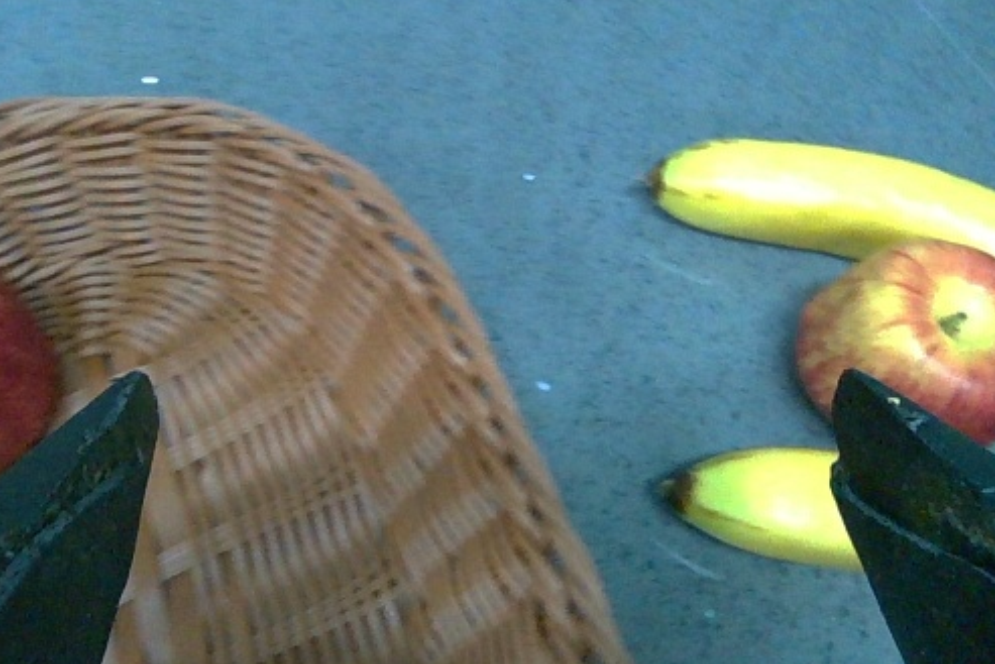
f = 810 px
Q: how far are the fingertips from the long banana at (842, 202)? 262mm
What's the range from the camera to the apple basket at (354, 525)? 245mm
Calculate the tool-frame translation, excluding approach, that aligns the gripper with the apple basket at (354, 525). 25mm to the left / 135mm down
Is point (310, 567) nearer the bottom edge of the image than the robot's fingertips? Yes
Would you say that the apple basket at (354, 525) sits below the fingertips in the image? Yes
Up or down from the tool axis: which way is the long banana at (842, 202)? Down
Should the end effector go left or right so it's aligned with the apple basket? Left
